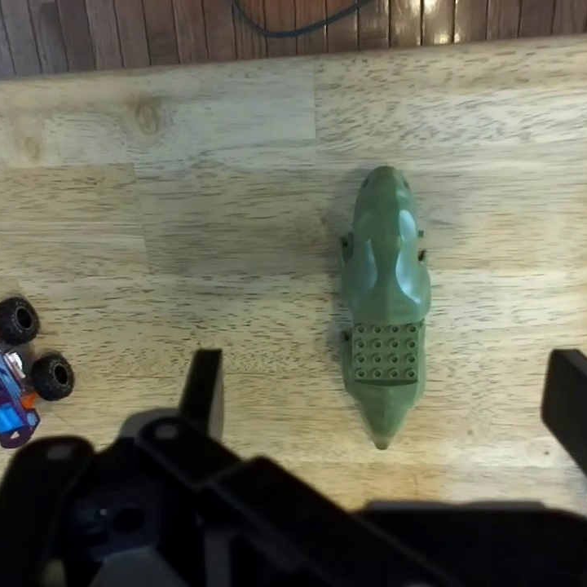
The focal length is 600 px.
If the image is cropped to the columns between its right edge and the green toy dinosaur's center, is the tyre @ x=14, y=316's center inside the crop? no
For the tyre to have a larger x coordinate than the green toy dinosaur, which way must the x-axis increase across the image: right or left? left
